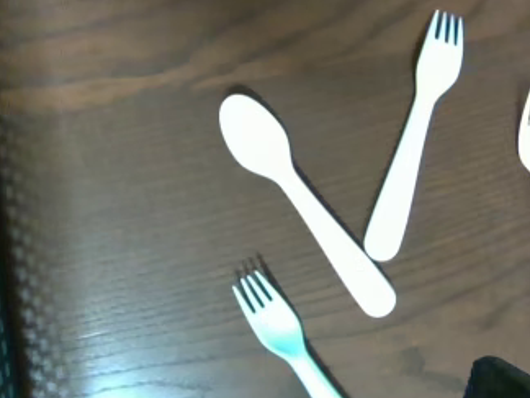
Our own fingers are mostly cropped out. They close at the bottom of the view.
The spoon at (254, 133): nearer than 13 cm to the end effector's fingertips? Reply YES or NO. NO
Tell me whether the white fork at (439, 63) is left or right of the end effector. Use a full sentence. To center on the white fork at (439, 63), the arm must translate right.
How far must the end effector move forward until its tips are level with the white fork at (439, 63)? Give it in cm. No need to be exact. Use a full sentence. In the gripper's forward direction, the gap from the tips to the white fork at (439, 63) measures 26 cm.
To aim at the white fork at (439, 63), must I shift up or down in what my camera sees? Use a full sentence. For the fingers to point right at the white fork at (439, 63), the wrist-cam view says move up.
